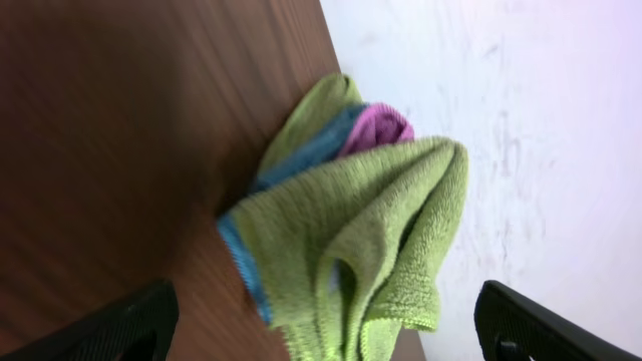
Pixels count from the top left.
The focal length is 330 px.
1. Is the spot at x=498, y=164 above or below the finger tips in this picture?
above
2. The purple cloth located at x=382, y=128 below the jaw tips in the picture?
no
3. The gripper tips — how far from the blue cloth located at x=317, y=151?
0.113 m
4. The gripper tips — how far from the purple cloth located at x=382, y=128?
0.148 m
